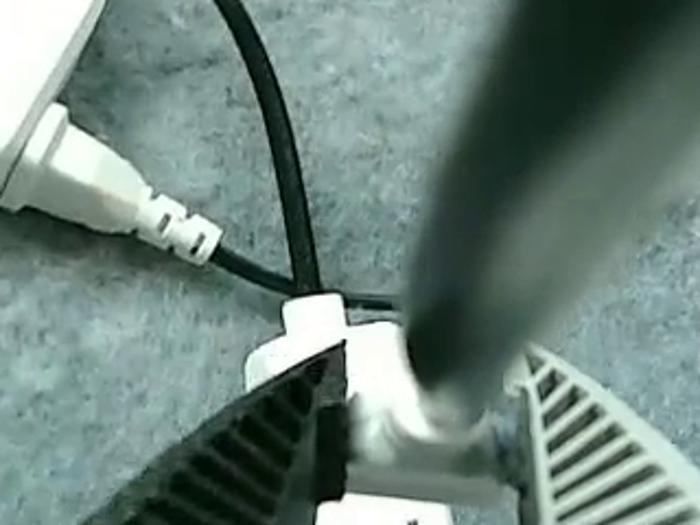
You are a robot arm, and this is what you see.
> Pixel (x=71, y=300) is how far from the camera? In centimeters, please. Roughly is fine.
19 cm
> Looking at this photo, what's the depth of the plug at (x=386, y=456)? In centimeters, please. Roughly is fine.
13 cm
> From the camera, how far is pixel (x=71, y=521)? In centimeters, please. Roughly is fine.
18 cm
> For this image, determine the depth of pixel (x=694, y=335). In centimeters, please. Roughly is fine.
23 cm
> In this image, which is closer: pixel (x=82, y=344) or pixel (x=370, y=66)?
Pixel (x=82, y=344)
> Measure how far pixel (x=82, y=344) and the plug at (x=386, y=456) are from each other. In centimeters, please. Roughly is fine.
8 cm
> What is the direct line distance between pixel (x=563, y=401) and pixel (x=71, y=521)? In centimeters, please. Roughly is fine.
10 cm
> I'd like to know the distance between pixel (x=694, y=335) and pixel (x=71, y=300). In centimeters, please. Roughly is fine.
14 cm
